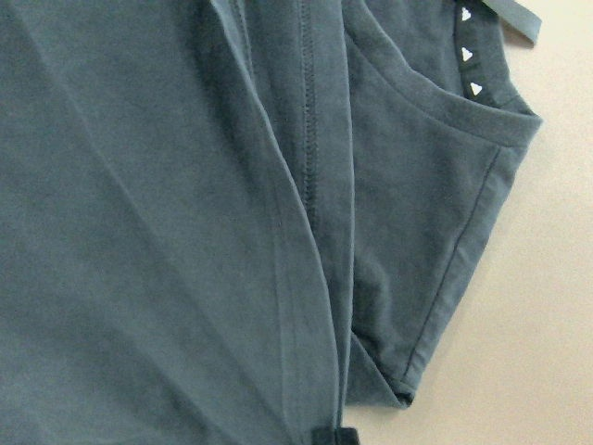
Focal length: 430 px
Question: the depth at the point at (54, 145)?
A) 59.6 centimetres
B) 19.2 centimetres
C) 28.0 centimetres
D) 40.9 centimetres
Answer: B

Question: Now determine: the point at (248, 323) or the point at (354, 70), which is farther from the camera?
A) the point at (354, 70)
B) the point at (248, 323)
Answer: A

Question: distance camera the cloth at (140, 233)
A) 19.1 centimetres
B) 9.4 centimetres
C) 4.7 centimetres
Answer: A

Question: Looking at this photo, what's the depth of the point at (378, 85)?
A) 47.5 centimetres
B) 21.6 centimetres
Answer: B

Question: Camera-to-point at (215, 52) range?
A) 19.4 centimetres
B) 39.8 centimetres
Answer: A

